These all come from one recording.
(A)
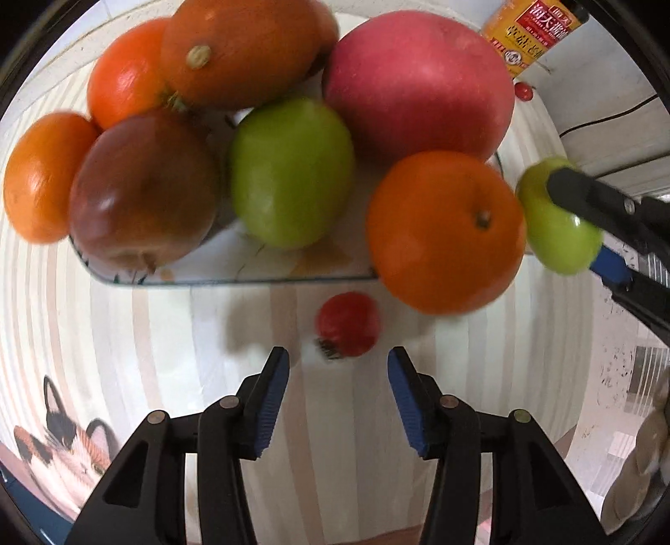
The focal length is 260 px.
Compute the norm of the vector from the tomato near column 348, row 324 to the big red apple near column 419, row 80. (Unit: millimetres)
109
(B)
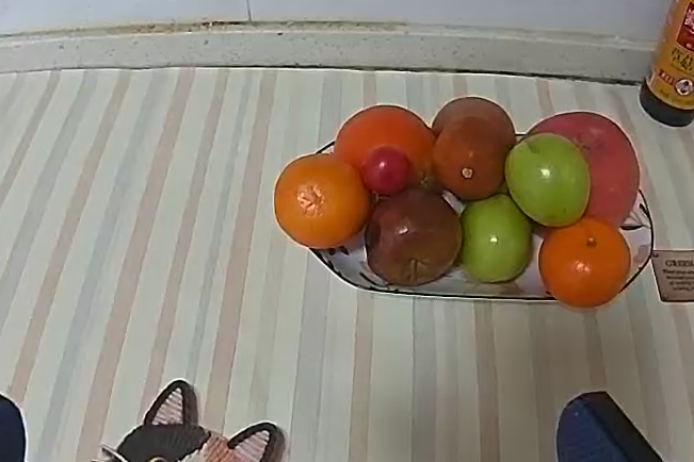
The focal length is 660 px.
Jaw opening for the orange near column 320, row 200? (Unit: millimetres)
61
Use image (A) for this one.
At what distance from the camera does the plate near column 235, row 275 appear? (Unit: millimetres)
124
